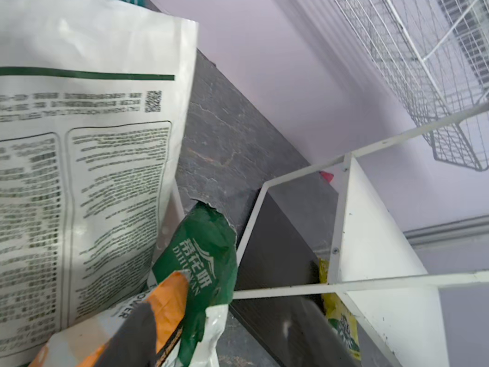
how far away is the green packet located at (202,252) from the camera in this shot
Report lengths in centimeters. 23.6 cm.
How big is the sideways gap from the hand to the green packet located at (202,252), and which way (centimeters)? Left 1.3 cm.
What do the fingertips have to move, sideways, up/down and forward/back, to reach the bag located at (1,88) (centimeters)? Left 9.3 cm, then up 4.7 cm, then forward 6.5 cm.
